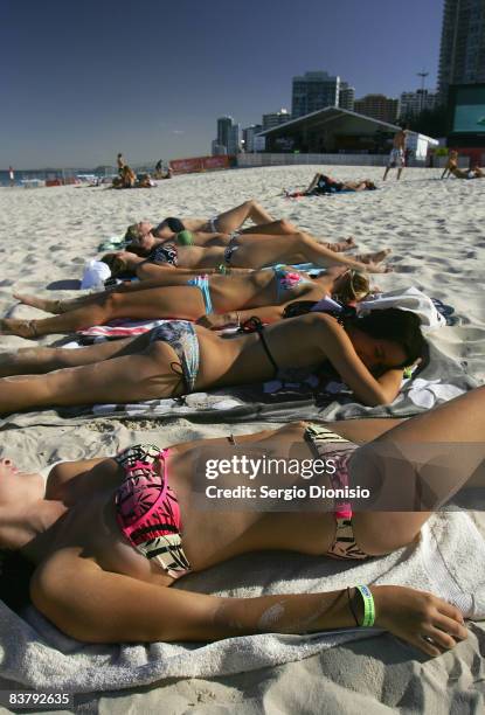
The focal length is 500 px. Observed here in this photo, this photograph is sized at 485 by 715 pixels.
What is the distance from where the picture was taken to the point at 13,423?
253cm

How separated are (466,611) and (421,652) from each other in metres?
0.21

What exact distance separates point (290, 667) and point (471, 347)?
92.8 inches

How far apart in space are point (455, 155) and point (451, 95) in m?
14.4

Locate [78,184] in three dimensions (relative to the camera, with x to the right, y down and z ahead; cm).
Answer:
(-924, -980, 2814)

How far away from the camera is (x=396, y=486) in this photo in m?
1.51

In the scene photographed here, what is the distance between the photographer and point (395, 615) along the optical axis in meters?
1.36

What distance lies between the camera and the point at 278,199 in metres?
11.8

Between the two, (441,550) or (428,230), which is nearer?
(441,550)

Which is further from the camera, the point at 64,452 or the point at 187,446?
the point at 64,452

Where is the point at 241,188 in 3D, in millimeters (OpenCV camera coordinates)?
(-35, -5045, 14891)

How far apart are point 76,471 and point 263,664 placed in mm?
914

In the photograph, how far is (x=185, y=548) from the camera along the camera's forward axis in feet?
5.05

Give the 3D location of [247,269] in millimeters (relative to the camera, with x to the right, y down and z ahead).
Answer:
(43, -803, 4535)

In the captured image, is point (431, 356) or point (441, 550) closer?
point (441, 550)

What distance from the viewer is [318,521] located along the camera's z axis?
154 cm

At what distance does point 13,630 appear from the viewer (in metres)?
1.48

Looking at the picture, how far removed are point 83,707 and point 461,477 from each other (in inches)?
50.6

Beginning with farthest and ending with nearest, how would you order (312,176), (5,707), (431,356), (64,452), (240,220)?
(312,176)
(240,220)
(431,356)
(64,452)
(5,707)

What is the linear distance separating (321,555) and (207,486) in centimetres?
47

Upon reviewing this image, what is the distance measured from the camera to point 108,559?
147 cm

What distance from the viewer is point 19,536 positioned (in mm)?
1628

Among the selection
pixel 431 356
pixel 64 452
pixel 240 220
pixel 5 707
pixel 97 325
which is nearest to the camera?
pixel 5 707
